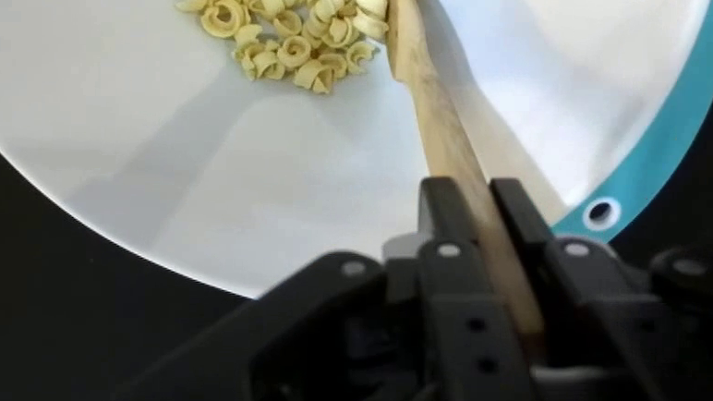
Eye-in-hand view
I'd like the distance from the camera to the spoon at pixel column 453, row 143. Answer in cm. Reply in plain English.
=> From the lens, the spoon at pixel column 453, row 143 is about 18.3 cm away.
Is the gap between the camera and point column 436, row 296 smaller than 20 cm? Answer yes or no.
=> Yes
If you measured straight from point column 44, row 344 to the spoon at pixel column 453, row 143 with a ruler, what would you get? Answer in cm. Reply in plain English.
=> The vector from point column 44, row 344 to the spoon at pixel column 453, row 143 has a length of 40.9 cm.
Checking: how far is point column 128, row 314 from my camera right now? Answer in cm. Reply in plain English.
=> The range from the camera to point column 128, row 314 is 47.4 cm.
